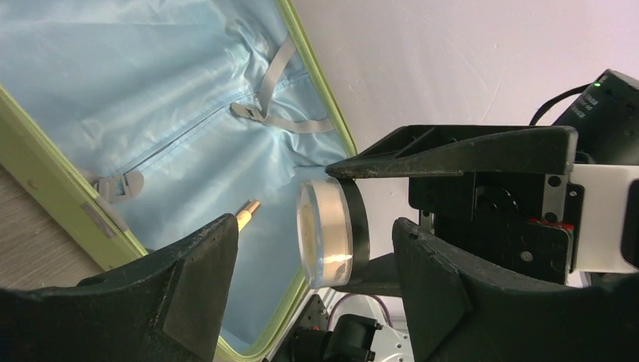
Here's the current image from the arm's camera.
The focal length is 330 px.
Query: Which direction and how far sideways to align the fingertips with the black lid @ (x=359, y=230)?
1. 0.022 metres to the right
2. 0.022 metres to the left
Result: 1
